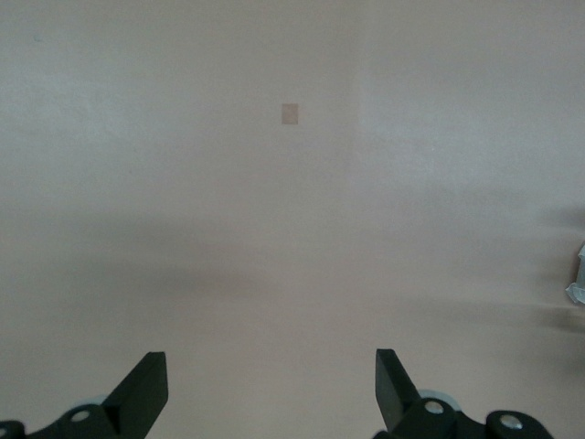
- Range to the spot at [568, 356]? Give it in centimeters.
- Estimated at 57.2 centimeters.
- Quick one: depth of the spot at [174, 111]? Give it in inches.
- I'd estimate 20.0 inches.
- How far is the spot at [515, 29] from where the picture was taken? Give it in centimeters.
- About 49.9 centimeters.
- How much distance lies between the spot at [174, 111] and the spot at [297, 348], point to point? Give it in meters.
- Roughly 0.406 meters.
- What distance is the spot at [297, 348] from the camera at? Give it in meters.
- About 0.561 meters.
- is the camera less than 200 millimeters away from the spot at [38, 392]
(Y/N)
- N
